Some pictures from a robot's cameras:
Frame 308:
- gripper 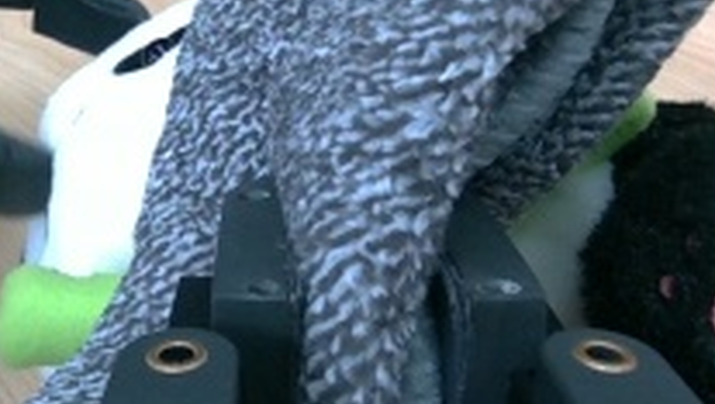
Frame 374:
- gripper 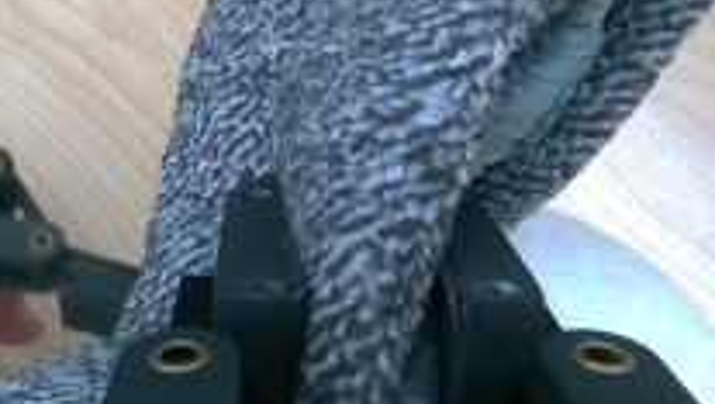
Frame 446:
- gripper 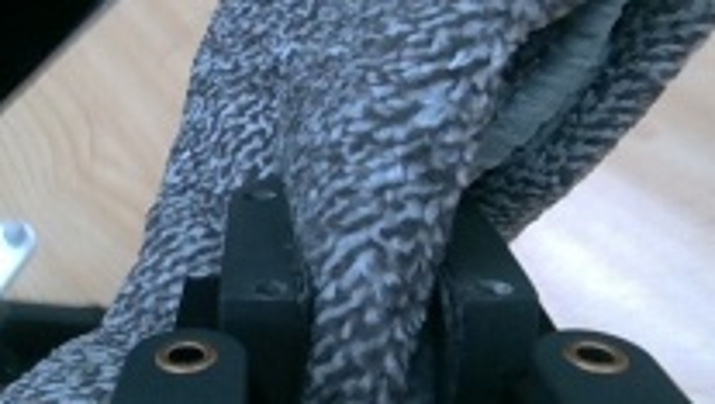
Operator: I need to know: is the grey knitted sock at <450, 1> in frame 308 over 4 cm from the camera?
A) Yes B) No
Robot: A
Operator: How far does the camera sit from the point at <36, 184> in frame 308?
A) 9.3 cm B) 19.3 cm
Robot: B
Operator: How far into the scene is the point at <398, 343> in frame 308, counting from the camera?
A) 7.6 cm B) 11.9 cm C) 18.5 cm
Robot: A
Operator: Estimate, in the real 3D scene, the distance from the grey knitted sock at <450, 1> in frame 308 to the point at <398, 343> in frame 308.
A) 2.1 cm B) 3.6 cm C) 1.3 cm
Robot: B
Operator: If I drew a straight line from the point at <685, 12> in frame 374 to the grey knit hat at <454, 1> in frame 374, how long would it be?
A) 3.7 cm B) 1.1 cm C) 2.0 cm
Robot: A
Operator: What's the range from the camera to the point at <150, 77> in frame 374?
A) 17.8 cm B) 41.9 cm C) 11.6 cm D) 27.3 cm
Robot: D
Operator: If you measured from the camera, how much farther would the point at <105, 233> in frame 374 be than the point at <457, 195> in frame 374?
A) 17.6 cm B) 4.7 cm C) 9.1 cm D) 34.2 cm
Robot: A
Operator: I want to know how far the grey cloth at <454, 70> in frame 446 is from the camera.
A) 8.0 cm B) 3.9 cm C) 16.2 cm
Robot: A
